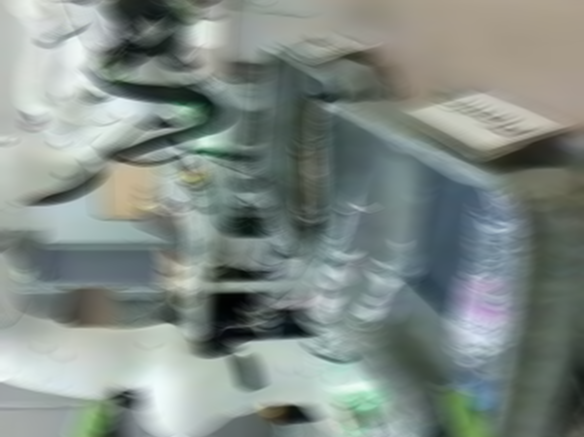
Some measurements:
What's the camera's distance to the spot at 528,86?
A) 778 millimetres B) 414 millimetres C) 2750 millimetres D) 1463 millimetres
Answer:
B
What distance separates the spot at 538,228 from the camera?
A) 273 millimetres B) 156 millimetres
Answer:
A
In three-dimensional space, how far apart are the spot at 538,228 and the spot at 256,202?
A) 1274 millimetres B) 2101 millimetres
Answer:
B
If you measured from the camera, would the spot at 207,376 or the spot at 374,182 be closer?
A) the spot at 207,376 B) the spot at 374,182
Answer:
B
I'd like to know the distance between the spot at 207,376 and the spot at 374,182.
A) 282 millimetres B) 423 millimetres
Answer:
B
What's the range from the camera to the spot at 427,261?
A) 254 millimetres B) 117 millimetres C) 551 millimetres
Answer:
C
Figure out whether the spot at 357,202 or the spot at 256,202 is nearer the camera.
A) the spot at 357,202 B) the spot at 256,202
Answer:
A
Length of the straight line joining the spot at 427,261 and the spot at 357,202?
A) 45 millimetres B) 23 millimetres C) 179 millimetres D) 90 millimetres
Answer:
D
